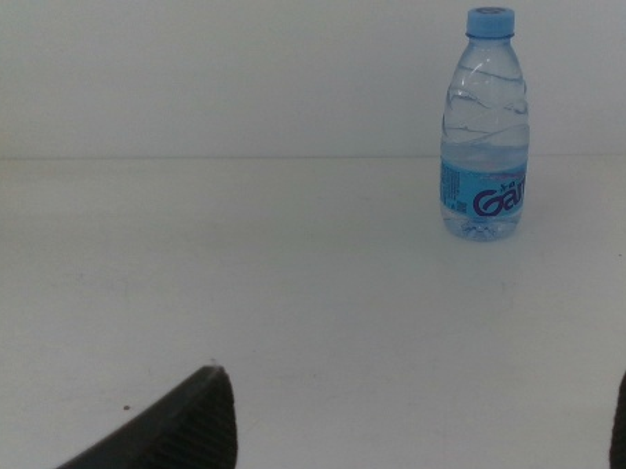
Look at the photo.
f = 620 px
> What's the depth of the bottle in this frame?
43.6 cm
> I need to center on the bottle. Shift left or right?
right
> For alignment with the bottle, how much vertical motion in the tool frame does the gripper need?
0.5 cm up
